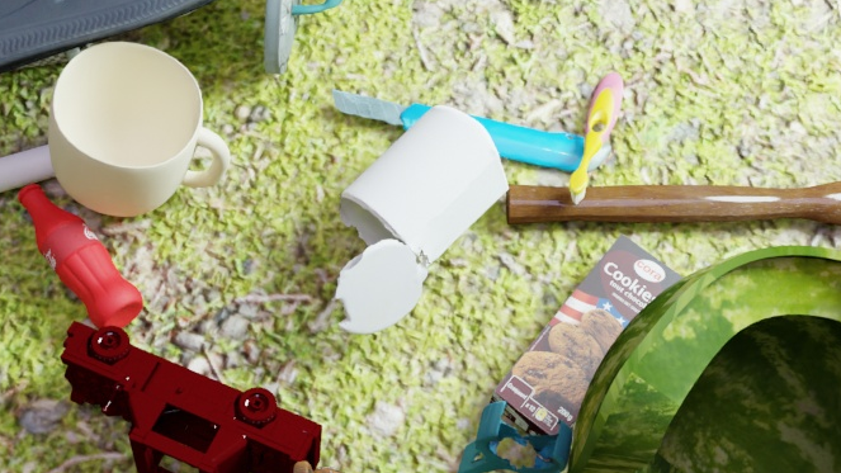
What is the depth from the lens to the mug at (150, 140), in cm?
78.4
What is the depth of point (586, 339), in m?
0.749
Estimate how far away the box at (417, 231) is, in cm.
77.0
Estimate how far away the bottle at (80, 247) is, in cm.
78.5
